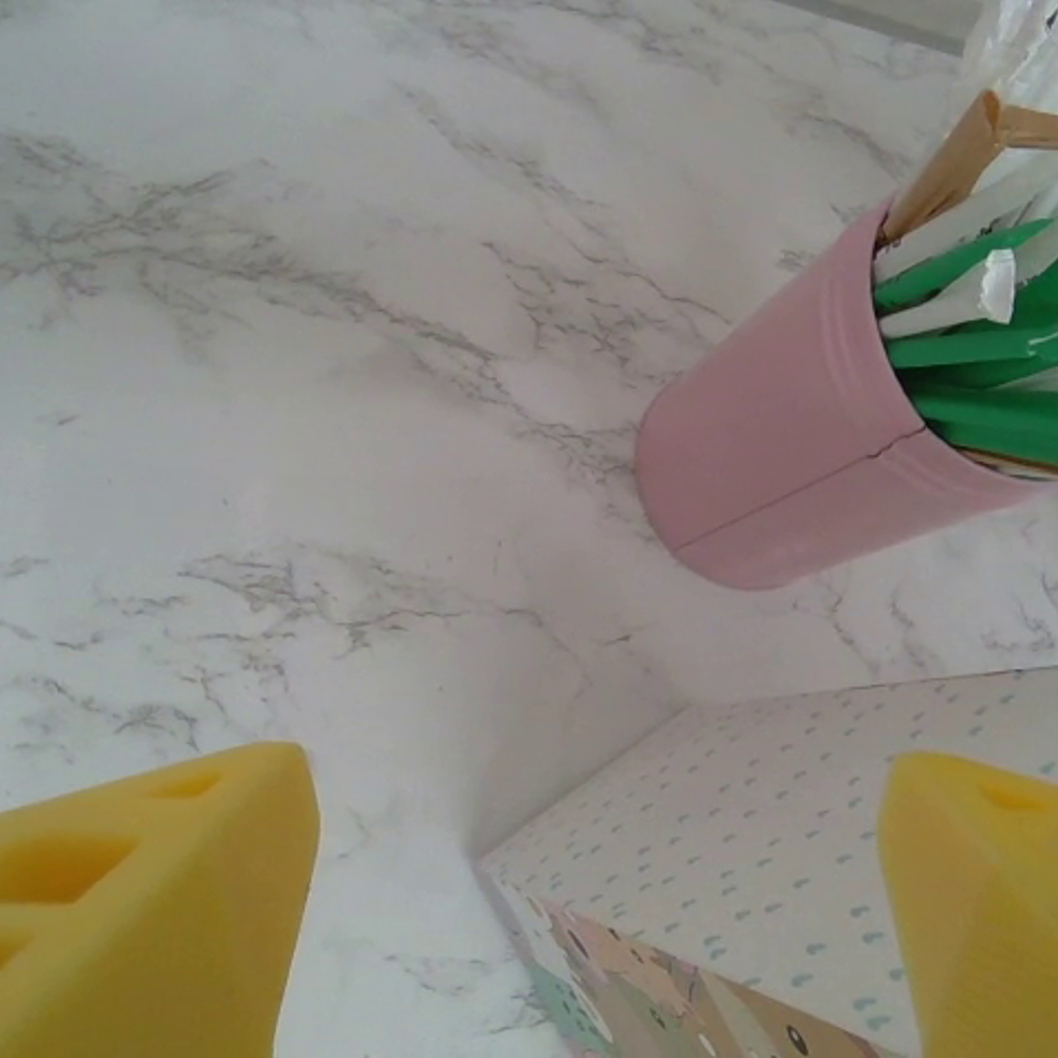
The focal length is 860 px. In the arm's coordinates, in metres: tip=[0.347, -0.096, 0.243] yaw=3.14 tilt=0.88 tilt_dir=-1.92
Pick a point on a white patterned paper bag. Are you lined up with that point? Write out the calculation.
White patterned paper bag: pixel (813, 827)
Spot straight below the gripper: (352, 788)
Offset right in the picture ≈ 0.082 m
Offset up in the picture ≈ -0.007 m
Picture right, in the arm's axes = (cos(yaw), sin(yaw)) = (cos(3.14), sin(3.14)) = (-1.000, 0.002)
Picture up, in the arm's axes = (-sin(yaw), cos(yaw)) = (-0.002, -1.000)
Move = offset right × picture right + offset up × picture up = 0.082 × (-1.000, 0.002) + (-0.007) × (-0.002, -1.000) = (-0.082, 0.007) m
Target = tip + move = (0.347, -0.096) + (-0.082, 0.007) = (0.265, -0.089) m
Length of the move = √((-0.082)² + 0.007²) = 0.082 m
Lined up (within 0.02 m)? 0.082 ≥ 0.02, so no
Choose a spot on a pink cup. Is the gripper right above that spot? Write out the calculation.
Pink cup: pixel (794, 475)
Spot straight below the gripper: (352, 788)
Offset right in the picture ≈ 0.120 m
Offset up in the picture ≈ 0.100 m
Picture right, in the arm's axes = (cos(yaw), sin(yaw)) = (cos(3.14), sin(3.14)) = (-1.000, 0.002)
Picture up, in the arm's axes = (-sin(yaw), cos(yaw)) = (-0.002, -1.000)
Move = offset right × picture right + offset up × picture up = 0.120 × (-1.000, 0.002) + 0.100 × (-0.002, -1.000) = (-0.120, -0.100) m
Target = tip + move = (0.347, -0.096) + (-0.120, -0.100) = (0.227, -0.196) m
Length of the move = √((-0.120)² + (-0.100)²) = 0.156 m
Lined up (within 0.02 m)? 0.156 ≥ 0.02, so no
